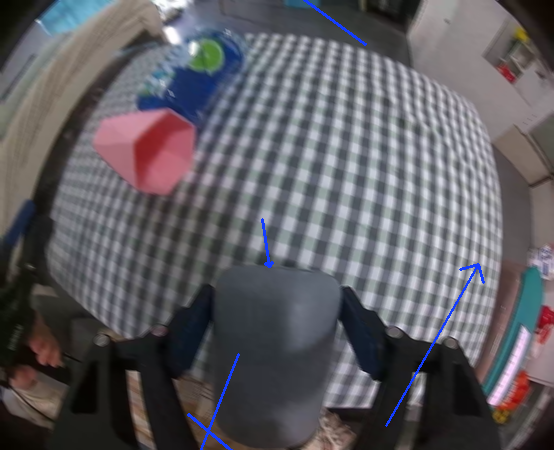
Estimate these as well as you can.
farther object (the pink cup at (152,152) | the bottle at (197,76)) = the pink cup
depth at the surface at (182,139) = 0.159 m
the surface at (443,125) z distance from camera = 0.167 m
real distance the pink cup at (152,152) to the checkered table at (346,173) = 0.176 m
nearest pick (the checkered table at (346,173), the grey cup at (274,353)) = the grey cup
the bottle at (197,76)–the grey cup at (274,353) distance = 0.191 m
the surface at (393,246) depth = 0.152 m
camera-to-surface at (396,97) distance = 0.171 m
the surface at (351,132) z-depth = 0.169 m
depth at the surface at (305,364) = 0.083 m
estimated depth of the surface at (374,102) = 0.172 m
